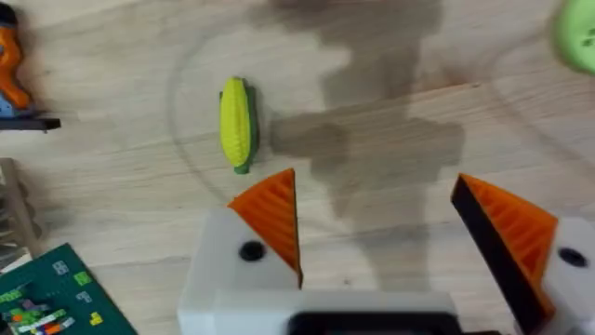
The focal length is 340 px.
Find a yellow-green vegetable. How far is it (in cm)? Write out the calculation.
Location: (236, 123)
Edge pixels: (239, 77), (239, 173)
Size in the image = 173 - 77 = 96 px
Physical size ~ 9.3 cm
Depth = focal length * physical size / size in the image = 340 * 9.3 / 96 = 32.9 cm
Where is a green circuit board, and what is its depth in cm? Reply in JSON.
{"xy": [56, 298], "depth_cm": 44.0}
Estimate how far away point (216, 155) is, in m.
0.364
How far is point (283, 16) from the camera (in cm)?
31.7
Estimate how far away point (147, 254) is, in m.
0.413
